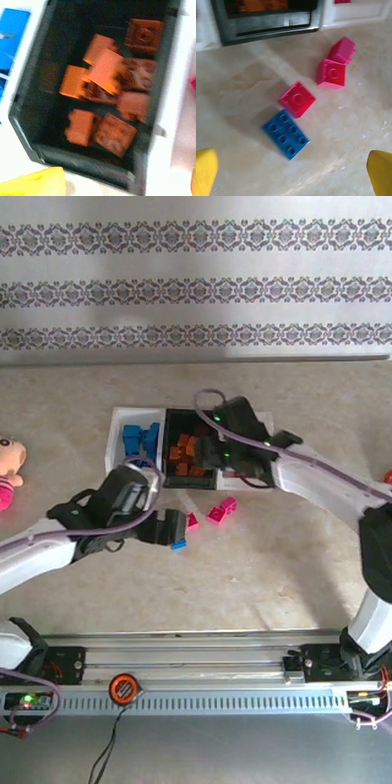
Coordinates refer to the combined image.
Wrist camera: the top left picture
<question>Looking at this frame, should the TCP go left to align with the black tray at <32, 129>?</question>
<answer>Yes</answer>
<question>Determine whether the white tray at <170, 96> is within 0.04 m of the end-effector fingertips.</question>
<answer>No</answer>
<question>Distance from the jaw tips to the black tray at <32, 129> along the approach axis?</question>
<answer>Roughly 0.088 m</answer>
